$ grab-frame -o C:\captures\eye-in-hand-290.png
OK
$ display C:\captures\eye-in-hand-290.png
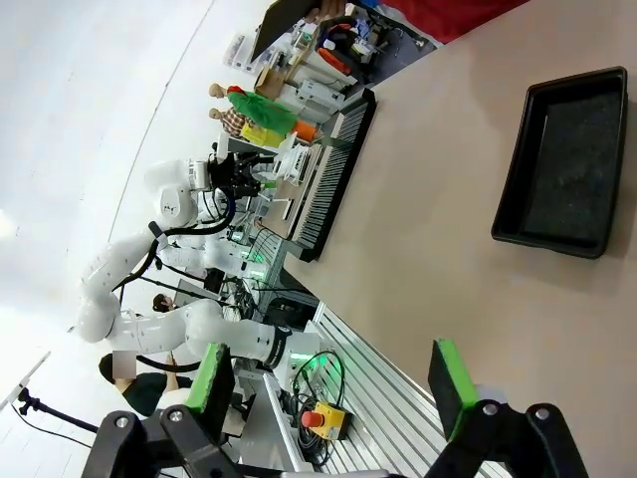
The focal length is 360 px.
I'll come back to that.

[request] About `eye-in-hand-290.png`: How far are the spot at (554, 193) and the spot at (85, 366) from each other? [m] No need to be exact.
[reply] 4.5 m
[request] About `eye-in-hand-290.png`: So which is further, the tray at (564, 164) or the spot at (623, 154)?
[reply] The tray at (564, 164)
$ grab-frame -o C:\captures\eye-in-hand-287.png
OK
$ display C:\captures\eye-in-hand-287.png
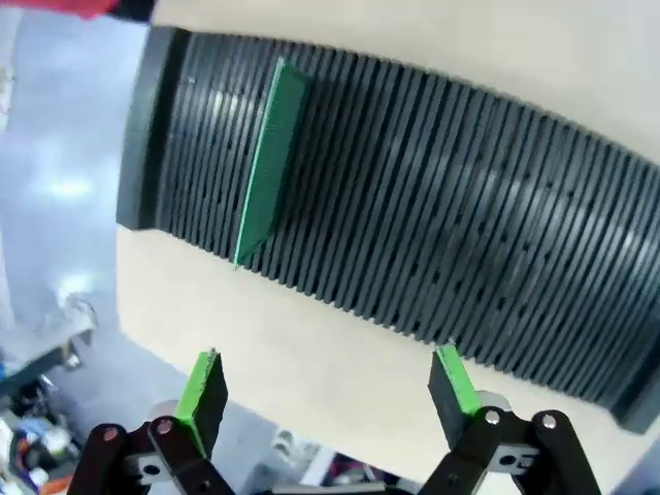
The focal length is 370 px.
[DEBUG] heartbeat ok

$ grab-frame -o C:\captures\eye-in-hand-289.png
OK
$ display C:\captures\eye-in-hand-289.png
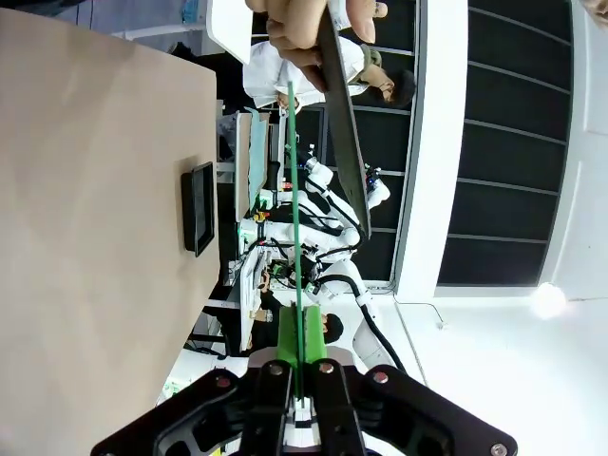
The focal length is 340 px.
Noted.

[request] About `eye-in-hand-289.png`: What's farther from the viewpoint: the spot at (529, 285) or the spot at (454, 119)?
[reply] The spot at (529, 285)
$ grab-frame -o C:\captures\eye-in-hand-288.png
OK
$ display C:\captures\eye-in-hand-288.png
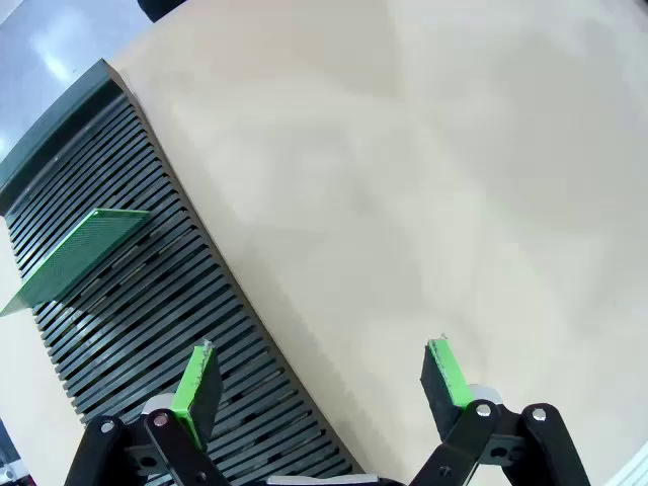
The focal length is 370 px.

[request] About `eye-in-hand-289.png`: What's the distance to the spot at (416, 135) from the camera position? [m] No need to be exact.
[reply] 4.4 m
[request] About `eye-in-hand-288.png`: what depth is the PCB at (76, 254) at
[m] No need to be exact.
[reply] 0.2 m
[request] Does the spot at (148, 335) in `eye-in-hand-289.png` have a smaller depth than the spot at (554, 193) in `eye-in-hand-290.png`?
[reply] No
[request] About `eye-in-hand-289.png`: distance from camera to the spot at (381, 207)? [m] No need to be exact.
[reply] 5.0 m
